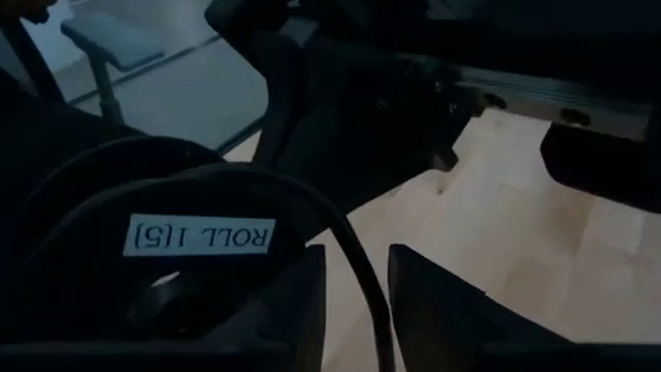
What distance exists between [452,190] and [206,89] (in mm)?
1994

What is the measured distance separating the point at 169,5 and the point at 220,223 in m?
3.68

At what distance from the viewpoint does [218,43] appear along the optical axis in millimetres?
2652

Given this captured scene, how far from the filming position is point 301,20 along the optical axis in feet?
0.47

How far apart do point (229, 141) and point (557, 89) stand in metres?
0.44

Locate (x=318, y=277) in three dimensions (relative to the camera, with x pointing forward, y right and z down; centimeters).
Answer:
(8.5, -0.3, 1.9)

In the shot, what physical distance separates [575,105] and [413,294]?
5.4 cm

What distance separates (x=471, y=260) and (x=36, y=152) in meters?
0.70

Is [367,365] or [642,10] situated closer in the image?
[642,10]

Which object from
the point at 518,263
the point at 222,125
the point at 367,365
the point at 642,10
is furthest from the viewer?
the point at 222,125

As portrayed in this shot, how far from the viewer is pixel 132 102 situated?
2.08 metres

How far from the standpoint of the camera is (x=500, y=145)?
478 mm

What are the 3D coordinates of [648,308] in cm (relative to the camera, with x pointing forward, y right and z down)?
(31.4, 24.7, 9.6)

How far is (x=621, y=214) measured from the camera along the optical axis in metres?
0.39

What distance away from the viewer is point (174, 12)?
3.10m

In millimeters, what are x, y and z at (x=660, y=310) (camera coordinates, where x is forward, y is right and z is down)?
(313, 256, 97)

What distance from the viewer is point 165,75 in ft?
7.56

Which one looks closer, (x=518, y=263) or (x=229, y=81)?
(x=518, y=263)

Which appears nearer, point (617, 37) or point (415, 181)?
point (617, 37)

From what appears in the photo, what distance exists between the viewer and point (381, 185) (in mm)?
137

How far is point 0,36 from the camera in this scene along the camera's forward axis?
2.648ft

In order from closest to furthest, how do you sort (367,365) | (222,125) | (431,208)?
1. (367,365)
2. (431,208)
3. (222,125)

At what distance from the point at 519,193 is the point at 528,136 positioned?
4.34 inches
